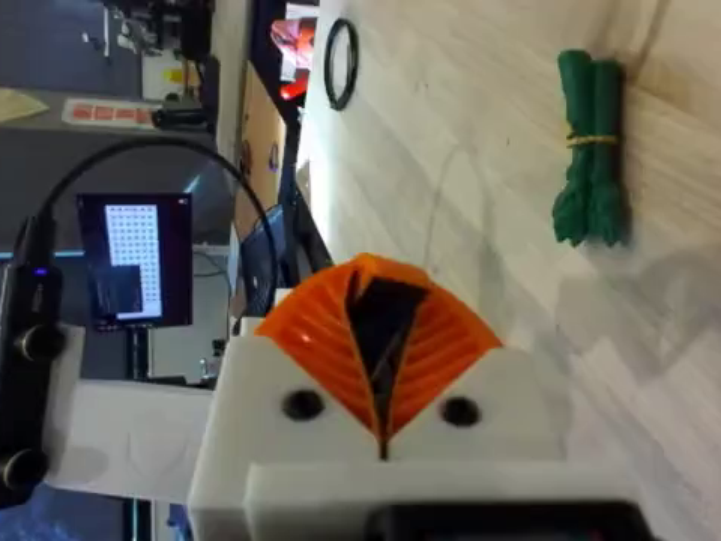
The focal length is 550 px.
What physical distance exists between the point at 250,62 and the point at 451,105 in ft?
4.799

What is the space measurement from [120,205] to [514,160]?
5.457 feet

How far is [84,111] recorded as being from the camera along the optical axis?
112.46 inches

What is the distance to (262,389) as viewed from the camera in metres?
0.146

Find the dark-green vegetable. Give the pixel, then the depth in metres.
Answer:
(588, 151), 0.278 metres

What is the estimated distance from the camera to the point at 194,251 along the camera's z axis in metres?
2.082

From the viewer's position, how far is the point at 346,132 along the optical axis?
2.160ft

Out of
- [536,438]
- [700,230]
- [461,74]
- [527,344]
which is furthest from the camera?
[461,74]

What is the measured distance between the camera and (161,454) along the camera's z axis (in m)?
0.292

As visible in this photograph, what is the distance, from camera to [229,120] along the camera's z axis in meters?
2.267

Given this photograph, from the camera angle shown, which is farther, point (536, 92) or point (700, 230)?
point (536, 92)

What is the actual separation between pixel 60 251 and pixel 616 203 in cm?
306.4

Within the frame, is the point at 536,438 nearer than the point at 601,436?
Yes

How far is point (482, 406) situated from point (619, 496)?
0.039m

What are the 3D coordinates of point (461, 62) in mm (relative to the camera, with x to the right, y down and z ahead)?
(78, -160, 418)

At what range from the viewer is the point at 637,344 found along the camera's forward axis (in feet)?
0.899

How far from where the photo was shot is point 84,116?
2.837 metres

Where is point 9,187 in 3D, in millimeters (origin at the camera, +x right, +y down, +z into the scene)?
(-1672, -399, 2639)
